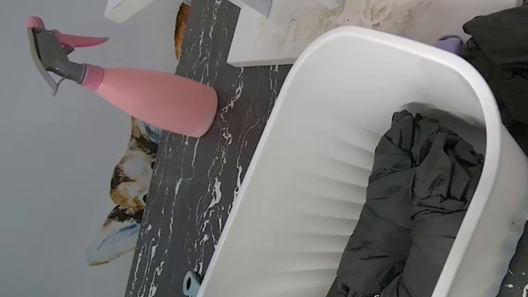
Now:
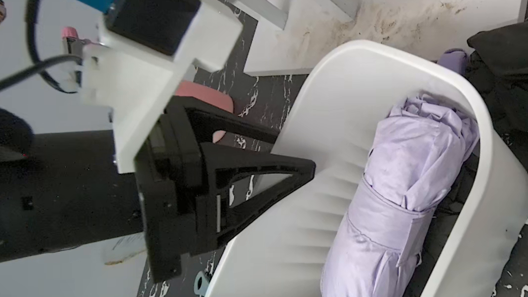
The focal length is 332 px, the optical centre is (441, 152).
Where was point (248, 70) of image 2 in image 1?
[231, 60]
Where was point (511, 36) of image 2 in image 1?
[511, 21]
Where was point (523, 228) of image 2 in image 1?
[526, 224]
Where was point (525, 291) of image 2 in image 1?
[527, 290]
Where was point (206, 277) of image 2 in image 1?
[195, 278]
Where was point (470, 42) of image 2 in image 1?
[466, 28]
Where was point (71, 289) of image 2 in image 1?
[54, 292]
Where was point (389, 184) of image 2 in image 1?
moved
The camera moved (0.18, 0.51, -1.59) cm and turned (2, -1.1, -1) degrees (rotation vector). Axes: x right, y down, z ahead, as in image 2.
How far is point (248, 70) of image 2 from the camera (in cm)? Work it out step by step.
Match in image 1: (231, 60)
Lens distortion: small, but non-square pixels can throw off triangulation
Depth ≈ 55.0 cm
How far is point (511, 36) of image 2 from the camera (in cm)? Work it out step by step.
Match in image 1: (511, 21)
Lens distortion: small, but non-square pixels can throw off triangulation
Depth ≈ 25.1 cm
